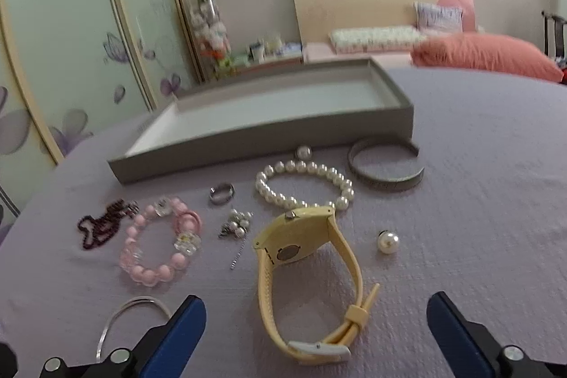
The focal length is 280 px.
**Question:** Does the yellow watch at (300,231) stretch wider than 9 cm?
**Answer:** No.

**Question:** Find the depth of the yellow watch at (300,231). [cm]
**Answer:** Approx. 14.6 cm.

